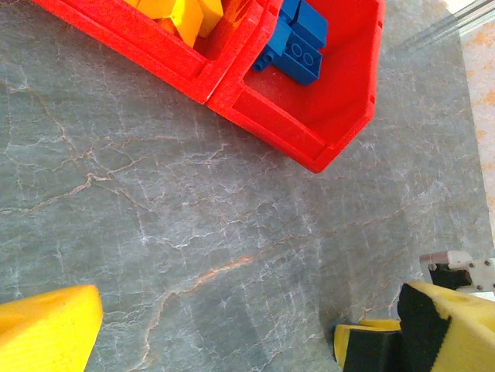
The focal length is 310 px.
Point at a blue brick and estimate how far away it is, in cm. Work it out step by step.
Pixel: (310, 25)
Endpoints: (297, 14), (325, 39)
Size in the image = sqrt((325 - 297)^2 + (39 - 14)^2) = 38 px
Real size: about 3.9 cm
Distance from the camera = focal length * real size / size in the image = 310 * 3.9 / 38 = 31.8 cm
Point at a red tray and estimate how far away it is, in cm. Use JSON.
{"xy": [264, 105], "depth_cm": 22.8}
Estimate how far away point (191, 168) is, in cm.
23.8
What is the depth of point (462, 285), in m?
0.210
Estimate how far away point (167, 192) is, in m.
0.223
